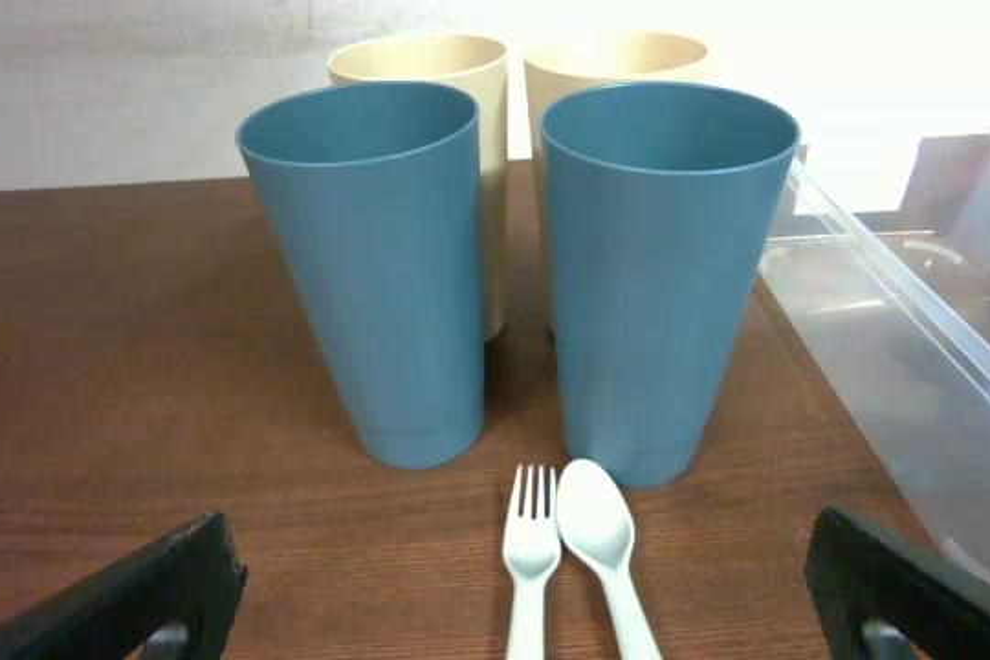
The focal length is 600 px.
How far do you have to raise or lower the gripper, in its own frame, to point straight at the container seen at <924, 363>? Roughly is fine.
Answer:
It's 4 centimetres down.
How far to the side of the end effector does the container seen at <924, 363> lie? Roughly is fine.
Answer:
Best guess: 16 centimetres to the right.
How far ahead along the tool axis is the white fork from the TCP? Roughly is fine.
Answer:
Approximately 13 centimetres.
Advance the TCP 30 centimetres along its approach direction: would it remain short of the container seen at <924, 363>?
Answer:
no
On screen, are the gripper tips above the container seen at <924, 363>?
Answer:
No.
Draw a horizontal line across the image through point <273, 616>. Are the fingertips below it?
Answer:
No.
